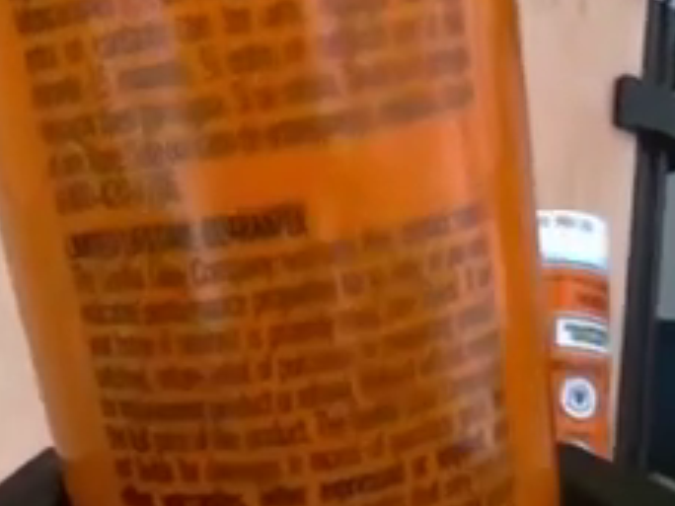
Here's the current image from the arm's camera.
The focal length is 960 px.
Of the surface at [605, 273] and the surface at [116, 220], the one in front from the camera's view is the surface at [116, 220].
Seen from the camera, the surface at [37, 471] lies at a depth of 91 millimeters.
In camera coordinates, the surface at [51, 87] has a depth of 73 millimeters.
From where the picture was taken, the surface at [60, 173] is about 74 millimeters away.
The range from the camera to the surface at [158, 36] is 70 millimeters.
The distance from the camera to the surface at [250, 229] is 71 millimeters.
